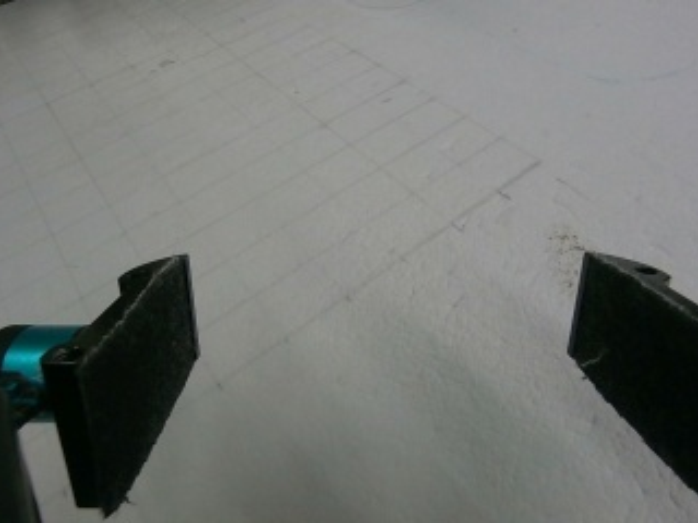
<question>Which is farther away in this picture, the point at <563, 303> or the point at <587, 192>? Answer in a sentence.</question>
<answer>The point at <587, 192> lies farther out.</answer>
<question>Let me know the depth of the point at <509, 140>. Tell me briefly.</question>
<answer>Somewhere near 19.5 cm.</answer>
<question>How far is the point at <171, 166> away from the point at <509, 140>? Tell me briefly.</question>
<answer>~14.2 cm</answer>
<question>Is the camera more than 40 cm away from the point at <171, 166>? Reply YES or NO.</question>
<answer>NO</answer>
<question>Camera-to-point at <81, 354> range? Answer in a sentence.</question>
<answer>The depth is 6.2 cm.</answer>
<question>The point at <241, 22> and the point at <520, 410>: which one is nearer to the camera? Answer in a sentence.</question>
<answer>I'd say the point at <520, 410>.</answer>
